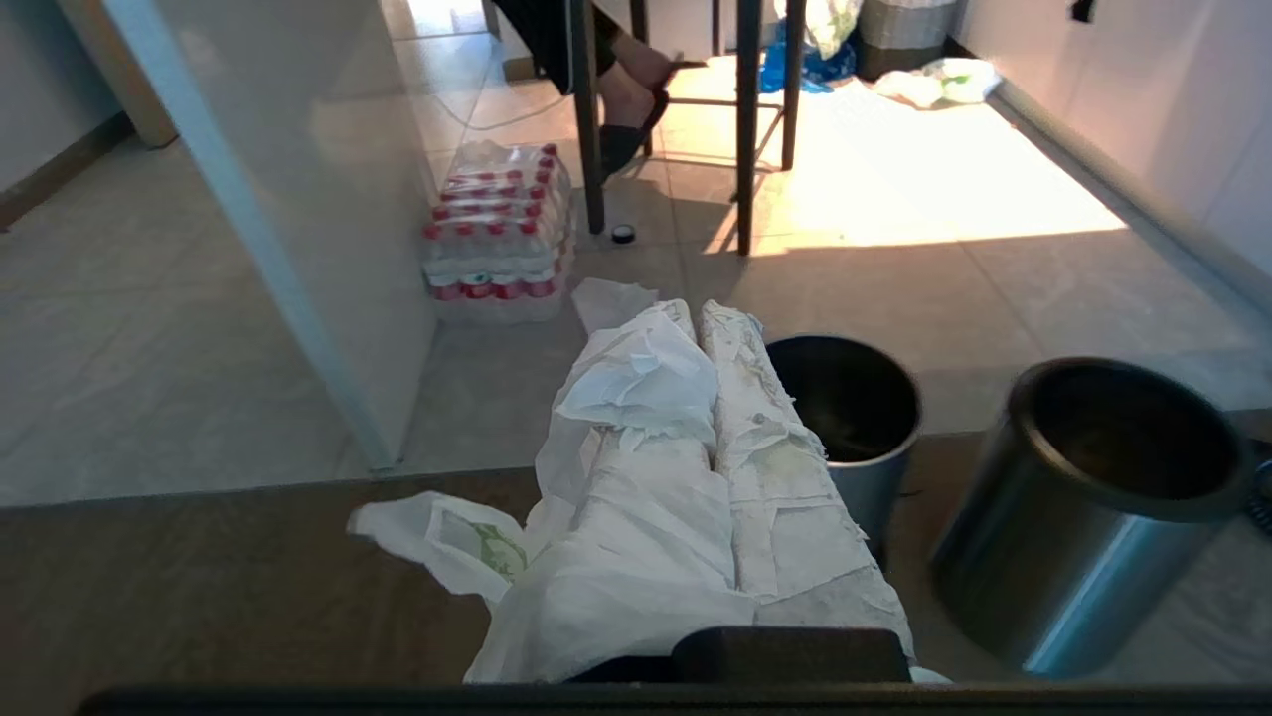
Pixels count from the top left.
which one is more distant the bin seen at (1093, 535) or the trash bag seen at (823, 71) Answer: That's the trash bag.
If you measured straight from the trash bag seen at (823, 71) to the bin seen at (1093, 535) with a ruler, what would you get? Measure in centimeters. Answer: 186.8 cm or so.
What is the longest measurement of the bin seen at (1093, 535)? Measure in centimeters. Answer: Maybe 36.1 cm.
